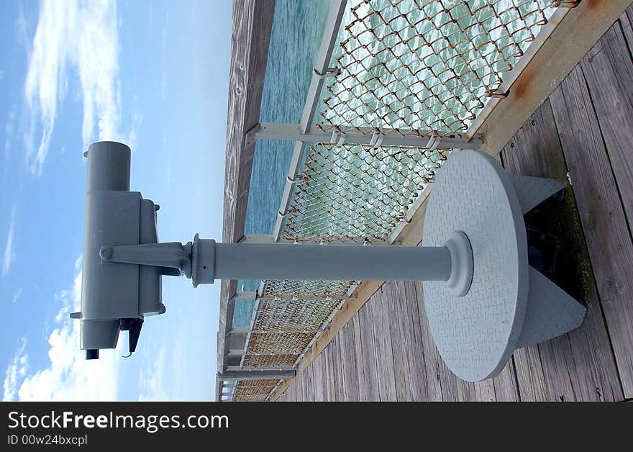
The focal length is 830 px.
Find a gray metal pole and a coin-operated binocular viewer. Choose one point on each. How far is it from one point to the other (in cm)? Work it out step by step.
Gray metal pole: at (331, 262), depth ≈ 251.7 cm
Coin-operated binocular viewer: at (444, 260), depth ≈ 267.6 cm
Difference across the image ≈ 37.1 cm
Depth difference = 267.6 − 251.7 = 15.9 cm
Distance = √(difference across the image² + depth difference²) = √(37.1² + 15.9²) = 40.4 cm
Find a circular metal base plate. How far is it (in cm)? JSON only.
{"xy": [493, 260], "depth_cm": 250.4}
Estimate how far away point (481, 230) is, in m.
2.57
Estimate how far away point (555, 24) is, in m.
2.69
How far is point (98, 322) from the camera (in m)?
2.32
